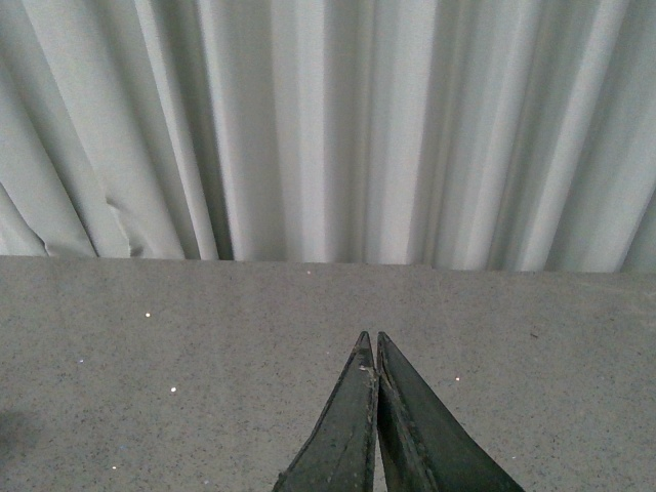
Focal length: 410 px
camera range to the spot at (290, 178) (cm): 65.1
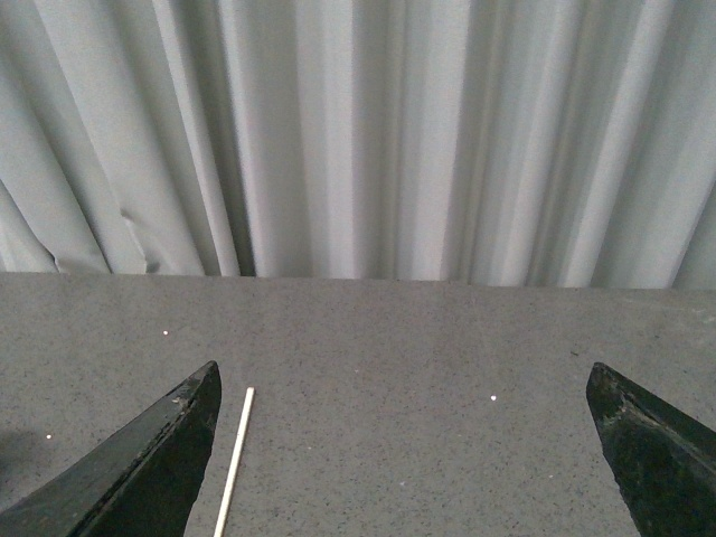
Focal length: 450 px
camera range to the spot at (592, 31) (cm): 53.5
